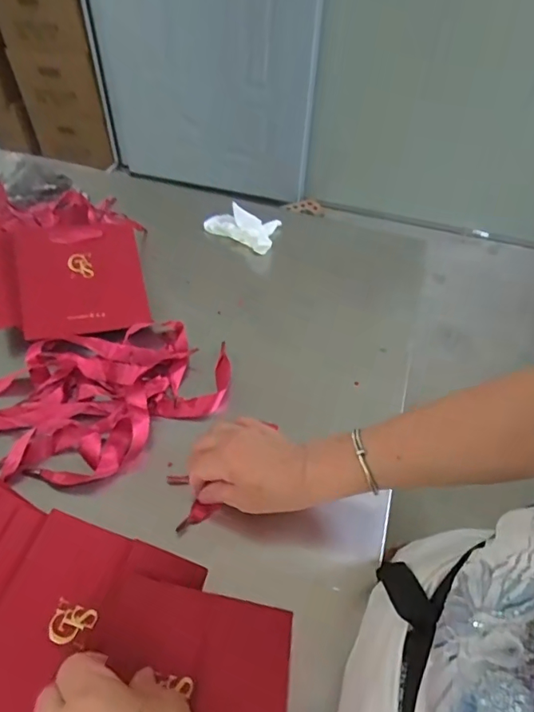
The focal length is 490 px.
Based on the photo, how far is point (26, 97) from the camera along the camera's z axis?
210.6 centimetres

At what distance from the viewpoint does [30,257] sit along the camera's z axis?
0.581 m

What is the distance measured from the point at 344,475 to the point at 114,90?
216.1cm

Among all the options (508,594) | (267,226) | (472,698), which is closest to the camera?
(472,698)

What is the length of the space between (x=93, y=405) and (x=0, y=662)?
23.1 cm

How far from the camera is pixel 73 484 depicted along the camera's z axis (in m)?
0.471

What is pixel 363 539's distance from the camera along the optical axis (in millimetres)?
661

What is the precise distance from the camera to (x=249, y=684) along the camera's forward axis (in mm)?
360

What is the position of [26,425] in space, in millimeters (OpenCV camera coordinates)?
(-243, 70, 496)

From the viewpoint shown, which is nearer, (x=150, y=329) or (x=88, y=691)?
(x=88, y=691)

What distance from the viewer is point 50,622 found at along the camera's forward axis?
35.8 cm

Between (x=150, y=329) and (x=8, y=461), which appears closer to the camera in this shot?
(x=8, y=461)

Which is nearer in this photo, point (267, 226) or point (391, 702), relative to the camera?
point (391, 702)

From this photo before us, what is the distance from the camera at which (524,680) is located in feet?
0.763

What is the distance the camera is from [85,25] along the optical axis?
1.811 m

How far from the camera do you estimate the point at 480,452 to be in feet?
1.173

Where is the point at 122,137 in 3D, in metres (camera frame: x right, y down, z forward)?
(-0.651, -0.985, 2.220)

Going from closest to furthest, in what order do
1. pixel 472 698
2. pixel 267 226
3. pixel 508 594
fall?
pixel 472 698 < pixel 508 594 < pixel 267 226

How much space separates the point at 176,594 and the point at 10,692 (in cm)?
12.4

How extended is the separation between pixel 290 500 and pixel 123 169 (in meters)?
2.202

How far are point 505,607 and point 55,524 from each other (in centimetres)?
32.7

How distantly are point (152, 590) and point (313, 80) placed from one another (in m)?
1.773

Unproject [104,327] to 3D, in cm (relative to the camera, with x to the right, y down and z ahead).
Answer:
(-19.2, -3.4, 58.3)
